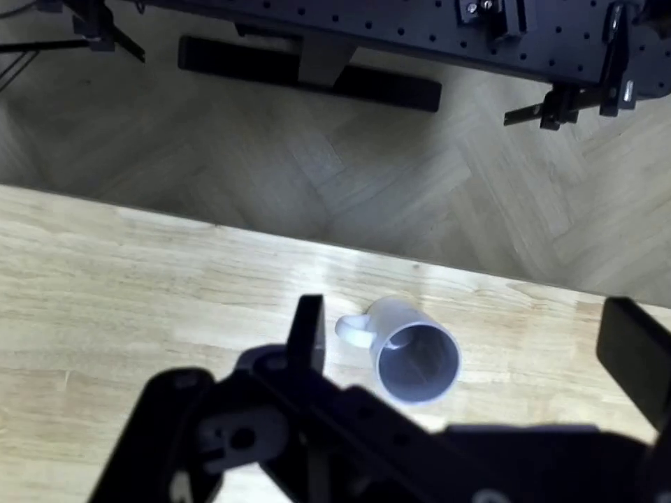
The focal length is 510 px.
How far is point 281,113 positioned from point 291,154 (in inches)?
3.83

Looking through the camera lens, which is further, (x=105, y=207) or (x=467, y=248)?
(x=467, y=248)

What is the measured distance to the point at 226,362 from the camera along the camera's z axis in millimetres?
596

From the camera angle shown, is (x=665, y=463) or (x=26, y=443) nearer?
(x=665, y=463)

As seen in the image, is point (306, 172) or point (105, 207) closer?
point (105, 207)

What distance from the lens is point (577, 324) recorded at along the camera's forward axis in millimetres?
634

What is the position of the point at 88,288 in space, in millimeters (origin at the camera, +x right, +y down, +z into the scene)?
(-263, 39, 567)

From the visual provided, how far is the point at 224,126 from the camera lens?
3.972ft

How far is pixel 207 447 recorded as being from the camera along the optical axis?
4.24 inches

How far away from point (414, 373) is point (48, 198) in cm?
42.2

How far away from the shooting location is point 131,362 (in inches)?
23.03

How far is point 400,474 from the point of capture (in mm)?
76

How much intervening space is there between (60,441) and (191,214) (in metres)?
0.714

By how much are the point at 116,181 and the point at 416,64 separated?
2.461 ft

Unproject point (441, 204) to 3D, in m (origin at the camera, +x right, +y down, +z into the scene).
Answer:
(0.270, -0.120, 1.290)

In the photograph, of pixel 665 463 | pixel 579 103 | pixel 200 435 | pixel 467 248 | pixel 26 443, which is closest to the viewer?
pixel 665 463

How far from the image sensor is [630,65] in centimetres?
49.0

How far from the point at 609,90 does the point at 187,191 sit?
96.2 centimetres

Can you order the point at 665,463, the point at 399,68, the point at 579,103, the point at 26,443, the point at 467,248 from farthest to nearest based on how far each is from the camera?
the point at 467,248
the point at 399,68
the point at 26,443
the point at 579,103
the point at 665,463

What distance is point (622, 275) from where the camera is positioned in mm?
1376

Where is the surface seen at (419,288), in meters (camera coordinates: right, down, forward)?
(0.101, 0.044, 0.605)

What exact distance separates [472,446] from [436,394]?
42.6cm

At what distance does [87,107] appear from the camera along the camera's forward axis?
3.862 feet
